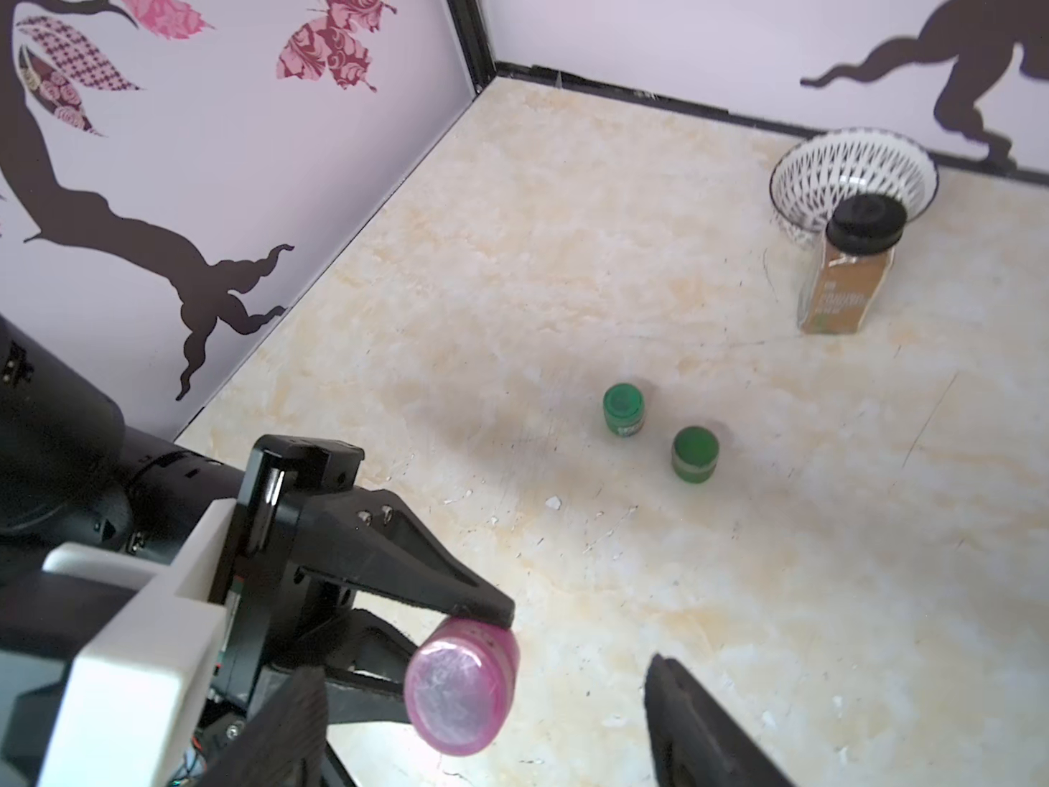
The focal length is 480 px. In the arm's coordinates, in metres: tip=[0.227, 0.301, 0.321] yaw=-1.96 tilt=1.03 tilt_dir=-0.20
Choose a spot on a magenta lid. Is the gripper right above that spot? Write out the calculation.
Magenta lid: at (464, 666)
Going straight down, the gripper lands at: (614, 715)
Gap right in the picture ≈ -0.023 m
Gap up in the picture ≈ 0.009 m
Picture right, in the arm's axes = (cos(yaw), sin(yaw)) = (cos(-1.96), sin(-1.96)) = (-0.379, -0.925)
Picture up, in the arm's axes = (-sin(yaw), cos(yaw)) = (0.925, -0.379)
Move = gap right × picture right + gap up × picture up = -0.023 × (-0.379, -0.925) + 0.009 × (0.925, -0.379) = (0.017, 0.018) m
Target = tip + move = (0.227, 0.301) + (0.017, 0.018) = (0.244, 0.319) m
Length of the move = √(0.017² + 0.018²) = 0.025 m
Lined up (within 0.02 m)? 0.025 ≥ 0.02, so no
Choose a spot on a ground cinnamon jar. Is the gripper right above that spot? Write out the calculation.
Ground cinnamon jar: at (866, 225)
Going straight down, the gripper lands at: (614, 715)
Gap right in the picture ≈ 0.211 m
Gap up in the picture ≈ 0.267 m
Picture right, in the arm's axes = (cos(yaw), sin(yaw)) = (cos(-1.96), sin(-1.96)) = (-0.379, -0.925)
Picture up, in the arm's axes = (-sin(yaw), cos(yaw)) = (0.925, -0.379)
Move = gap right × picture right + gap up × picture up = 0.211 × (-0.379, -0.925) + 0.267 × (0.925, -0.379) = (0.167, -0.296) m
Target = tip + move = (0.227, 0.301) + (0.167, -0.296) = (0.394, 0.005) m
Length of the move = √(0.167² + (-0.296)²) = 0.340 m
Lined up (within 0.02 m)? 0.340 ≥ 0.02, so no
